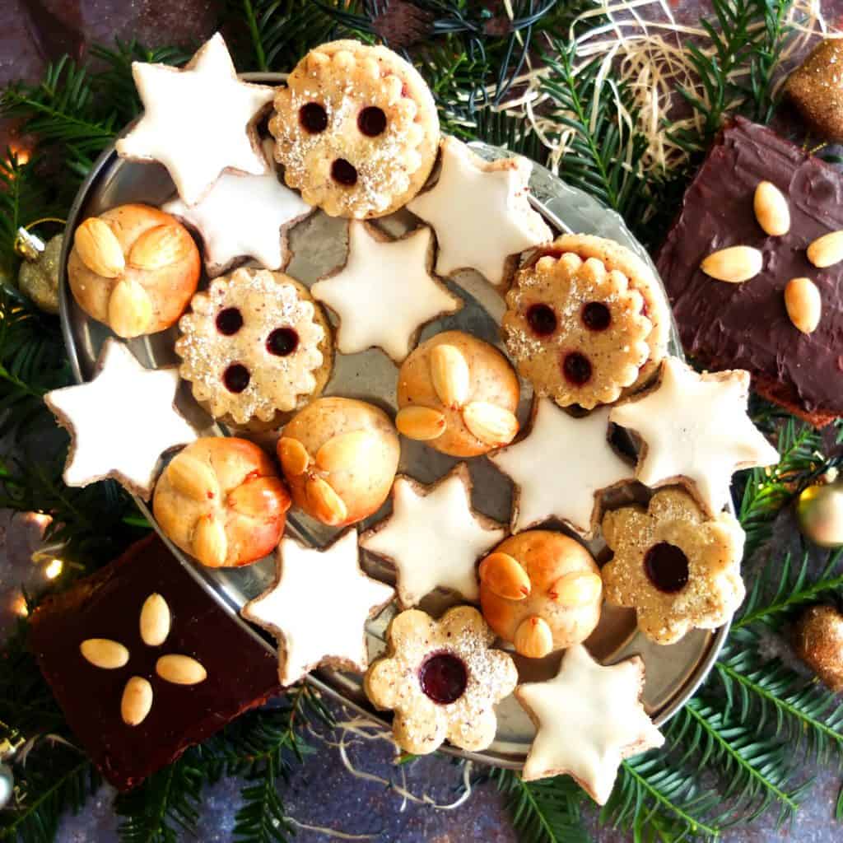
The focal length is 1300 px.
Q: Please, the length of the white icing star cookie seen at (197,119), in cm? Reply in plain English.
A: 5.7 cm.
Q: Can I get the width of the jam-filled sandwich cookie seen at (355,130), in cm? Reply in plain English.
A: That'd be about 6.0 cm.
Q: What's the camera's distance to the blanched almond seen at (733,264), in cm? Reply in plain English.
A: Close to 45.2 cm.
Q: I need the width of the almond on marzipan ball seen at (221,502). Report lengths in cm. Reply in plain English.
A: Maybe 4.5 cm.
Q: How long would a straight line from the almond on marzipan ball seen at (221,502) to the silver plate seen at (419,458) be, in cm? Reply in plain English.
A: Around 7.0 cm, point to point.
